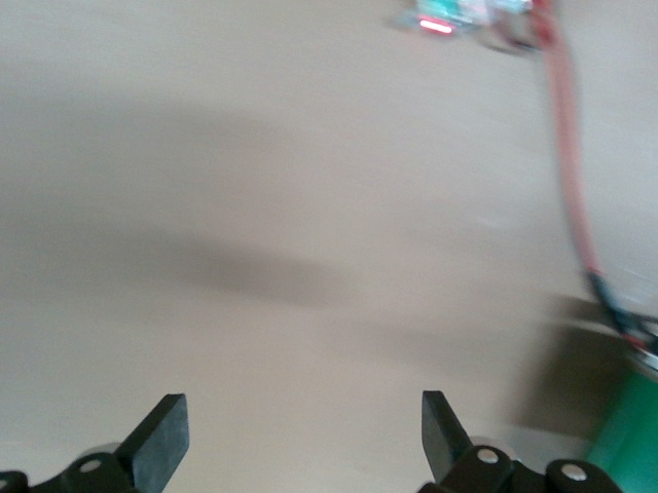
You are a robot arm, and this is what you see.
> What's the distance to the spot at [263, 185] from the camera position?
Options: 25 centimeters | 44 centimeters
25 centimeters
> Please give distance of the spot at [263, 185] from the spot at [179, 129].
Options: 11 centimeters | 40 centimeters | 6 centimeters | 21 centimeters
6 centimeters
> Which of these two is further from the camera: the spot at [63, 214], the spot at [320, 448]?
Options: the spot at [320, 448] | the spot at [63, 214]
the spot at [320, 448]
